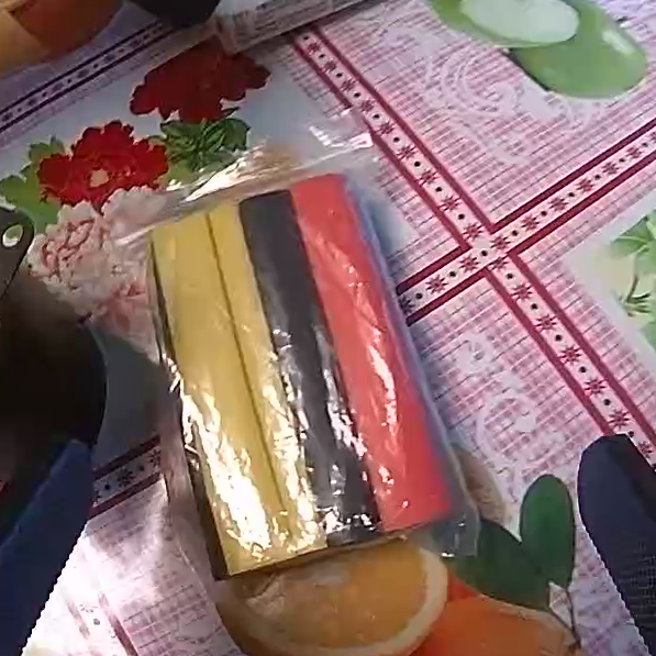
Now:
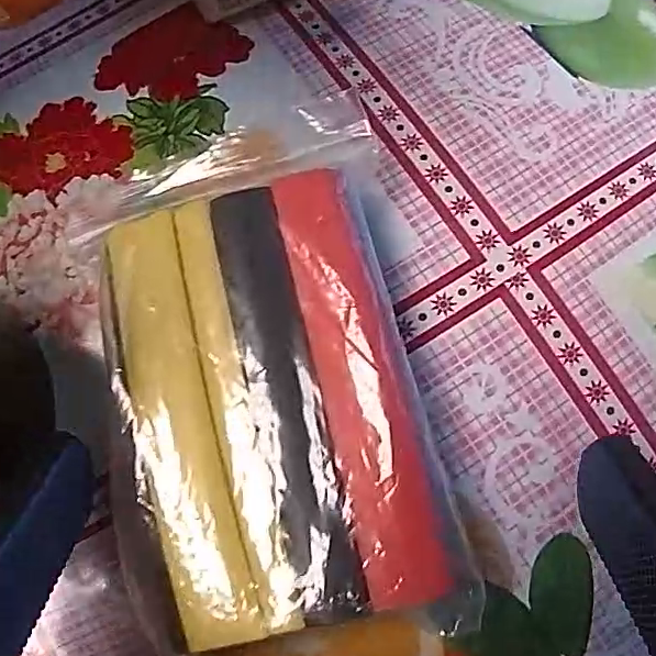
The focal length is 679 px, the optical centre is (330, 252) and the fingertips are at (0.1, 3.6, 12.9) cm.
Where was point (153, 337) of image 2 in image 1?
[195, 314]
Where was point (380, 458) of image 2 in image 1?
[387, 406]
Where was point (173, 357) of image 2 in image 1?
[212, 330]
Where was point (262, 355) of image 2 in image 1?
[286, 325]
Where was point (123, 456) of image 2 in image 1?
[171, 413]
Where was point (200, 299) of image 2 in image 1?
[233, 282]
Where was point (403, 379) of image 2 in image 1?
[405, 347]
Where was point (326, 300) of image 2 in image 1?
[339, 282]
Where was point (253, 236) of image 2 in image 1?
[275, 231]
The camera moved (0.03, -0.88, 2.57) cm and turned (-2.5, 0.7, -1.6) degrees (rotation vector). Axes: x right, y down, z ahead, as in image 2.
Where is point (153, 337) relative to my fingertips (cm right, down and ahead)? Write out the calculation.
Same point in image 1: (195, 314)
Lens distortion: small
Corrected for the turn = (195, 314) rotated by (2.5, -0.7, 1.6) degrees = (185, 280)
Disparity in y = 280 - 337 = -57 px
Pixels from centre = 280 - 252 = 28 px
Depth = (focal length * move down - pixels from centre * move ahead) / disparity = (679 * (-0.88) - 28 * 2.57) / (-57) = (-597.52 - 71.96) / (-57) = -669.48 / (-57) = 11.7 cm
Right of the camera = (x - centre x) * depth / focal length = (153 - 330) * 11.7 / 679 = -3.0 cm
Down from the camera = (y - centre y) * depth / focal length = (337 - 252) * 11.7 / 679 = 1.5 cm
From the fingertips = (right, down, depth) - fingertips = (-3.0, 1.5, 11.7) - (0.1, 3.6, 12.9) = (-3.1, -2.1, -1.2) cm
Between the fingers? no
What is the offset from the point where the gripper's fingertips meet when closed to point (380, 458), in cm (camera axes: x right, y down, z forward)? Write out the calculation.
Same point in image 1: (387, 406)
Lens distortion: small
Corrected for the turn = (387, 406) rotated by (2.5, -0.7, 1.6) degrees = (374, 376)
Disparity in y = 376 - 458 = -82 px
Pixels from centre = 376 - 252 = 124 px
Depth = (focal length * move down - pixels from centre * move ahead) / disparity = (679 * (-0.88) - 124 * 2.57) / (-82) = (-597.52 - 318.68) / (-82) = -916.2 / (-82) = 11.2 cm
Right of the camera = (x - centre x) * depth / focal length = (380 - 330) * 11.2 / 679 = 0.8 cm
Down from the camera = (y - centre y) * depth / focal length = (458 - 252) * 11.2 / 679 = 3.4 cm
From the fingertips = (right, down, depth) - fingertips = (0.8, 3.4, 11.2) - (0.1, 3.6, 12.9) = (0.7, -0.2, -1.7) cm
Between the fingers? yes
